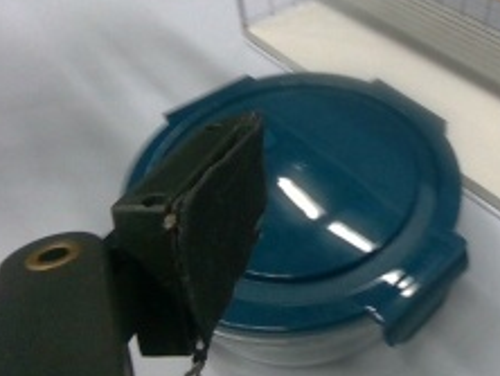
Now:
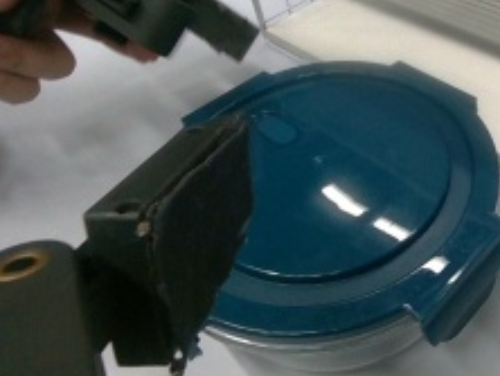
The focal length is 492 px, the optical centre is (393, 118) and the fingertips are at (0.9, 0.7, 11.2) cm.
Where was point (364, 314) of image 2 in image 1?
[329, 314]
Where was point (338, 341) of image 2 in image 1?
[303, 337]
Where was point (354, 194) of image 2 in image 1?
[328, 203]
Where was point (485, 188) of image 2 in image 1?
[447, 206]
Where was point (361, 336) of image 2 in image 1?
[325, 334]
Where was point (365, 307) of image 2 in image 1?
[331, 308]
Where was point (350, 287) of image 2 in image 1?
[316, 289]
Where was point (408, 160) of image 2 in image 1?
[379, 175]
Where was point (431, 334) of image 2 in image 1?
[389, 336]
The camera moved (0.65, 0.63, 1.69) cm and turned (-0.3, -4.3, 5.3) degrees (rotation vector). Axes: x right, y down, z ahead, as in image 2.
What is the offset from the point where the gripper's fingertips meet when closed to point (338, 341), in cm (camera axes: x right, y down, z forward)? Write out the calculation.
Same point in image 1: (303, 337)
Lens distortion: small
Without the rotation = (303, 337) rotated by (0.3, 4.3, -5.3) degrees = (361, 338)
Parallax in x = 361 − 338 = 23 px
Pixels from centre = 361 − 393 = -32 px
Depth = (focal length × move right − pixels from centre × move ahead) ÷ parallax = (492 × 0.65 − (-32) × 1.69) ÷ 23 = (319.8 − (-54.08)) ÷ 23 = 373.88 ÷ 23 = 16.3 cm
Right of the camera = (x − centre x) × depth ÷ focal length = (338 − 393) × 16.3 ÷ 492 = -1.8 cm
Down from the camera = (y − centre y) × depth ÷ focal length = (341 − 118) × 16.3 ÷ 492 = 7.4 cm
Offset = (right, down, depth) − fingertips = (-1.8, 7.4, 16.3) − (0.9, 0.7, 11.2) = (-2.7, 6.7, 5.1) cm
Between the fingers? no
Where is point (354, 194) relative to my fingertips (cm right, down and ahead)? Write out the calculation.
Same point in image 1: (328, 203)
Lens distortion: small
Without the rotation = (328, 203) rotated by (0.3, 4.3, -5.3) degrees = (373, 204)
Parallax in x = 373 − 354 = 19 px
Pixels from centre = 373 − 393 = -20 px
Depth = (focal length × move right − pixels from centre × move ahead) ÷ parallax = (492 × 0.65 − (-20) × 1.69) ÷ 19 = (319.8 − (-33.8)) ÷ 19 = 353.6 ÷ 19 = 18.6 cm
Right of the camera = (x − centre x) × depth ÷ focal length = (354 − 393) × 18.6 ÷ 492 = -1.5 cm
Down from the camera = (y − centre y) × depth ÷ focal length = (194 − 118) × 18.6 ÷ 492 = 2.9 cm
Offset = (right, down, depth) − fingertips = (-1.5, 2.9, 18.6) − (0.9, 0.7, 11.2) = (-2.4, 2.2, 7.4) cm
Between the fingers? no
